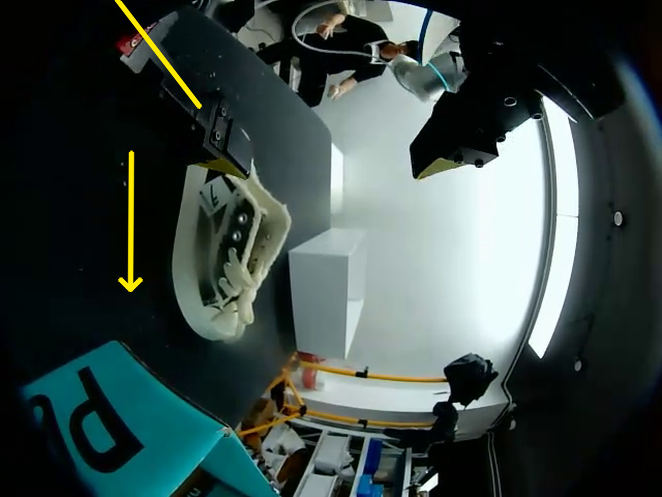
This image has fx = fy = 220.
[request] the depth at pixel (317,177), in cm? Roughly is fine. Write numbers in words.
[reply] Sixty-five centimetres.
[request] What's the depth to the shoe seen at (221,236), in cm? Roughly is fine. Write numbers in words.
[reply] Twenty centimetres.
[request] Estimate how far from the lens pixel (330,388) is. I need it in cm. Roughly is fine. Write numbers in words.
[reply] Two hundred centimetres.
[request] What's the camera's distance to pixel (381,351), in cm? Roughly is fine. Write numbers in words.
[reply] One hundred eighty-four centimetres.
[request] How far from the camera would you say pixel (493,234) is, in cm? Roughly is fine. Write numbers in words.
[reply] One hundred forty-two centimetres.
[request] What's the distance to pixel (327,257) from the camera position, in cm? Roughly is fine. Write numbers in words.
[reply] Forty-eight centimetres.
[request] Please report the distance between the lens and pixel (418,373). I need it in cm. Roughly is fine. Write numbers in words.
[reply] One hundred seventy-nine centimetres.
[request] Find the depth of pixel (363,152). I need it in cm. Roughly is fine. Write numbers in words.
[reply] One hundred sixty-one centimetres.
